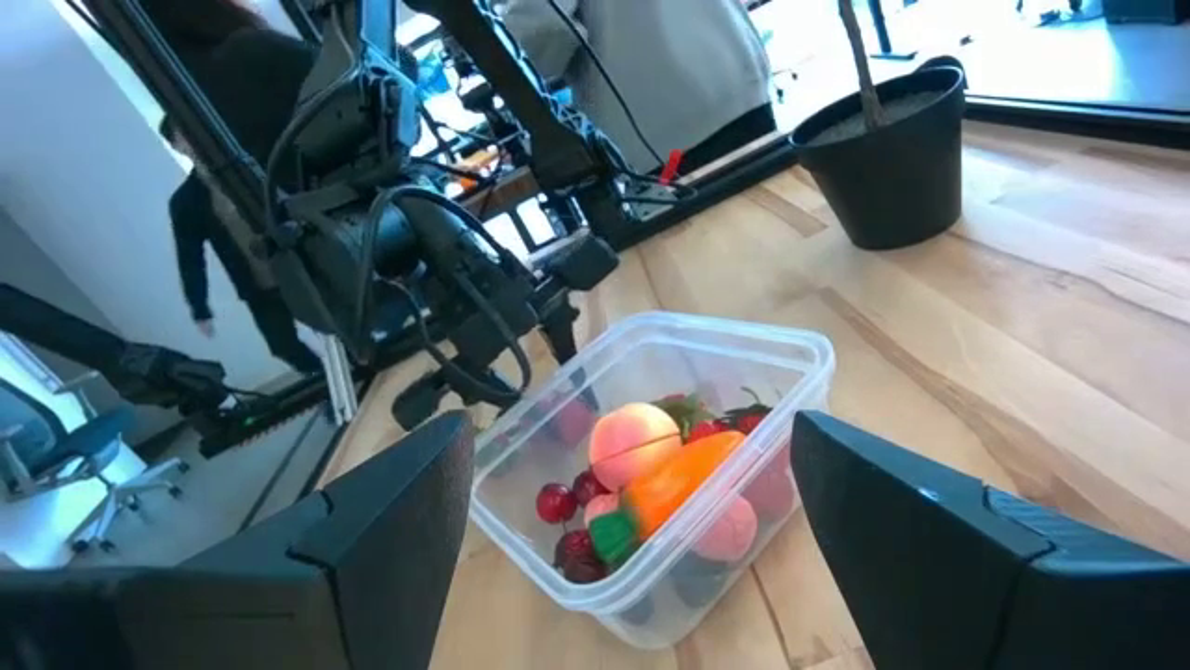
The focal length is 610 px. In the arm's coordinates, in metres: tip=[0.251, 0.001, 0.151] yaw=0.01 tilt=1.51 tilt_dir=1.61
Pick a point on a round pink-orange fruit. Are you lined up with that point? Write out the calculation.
Round pink-orange fruit: pixel (636, 432)
Going straight down, the gripper lands: below the picture
Gap right in the picture ~ -0.041 m
Gap up in the picture ~ 0.178 m
Picture right, in the arm's axes = (cos(yaw), sin(yaw)) = (cos(0.01), sin(0.01)) = (1.000, 0.010)
Picture up, in the arm's axes = (-sin(yaw), cos(yaw)) = (-0.010, 1.000)
Move = gap right * picture right + gap up * picture up = -0.041 * (1.000, 0.010) + 0.178 * (-0.010, 1.000) = (-0.043, 0.178) m
New position = tip + move = (0.251, 0.001) + (-0.043, 0.178) = (0.208, 0.179) m
Length of the move = sqrt((-0.043)**2 + 0.178**2) = 0.183 m
Lined up (within 0.02 m)? 0.183 >= 0.02, so no
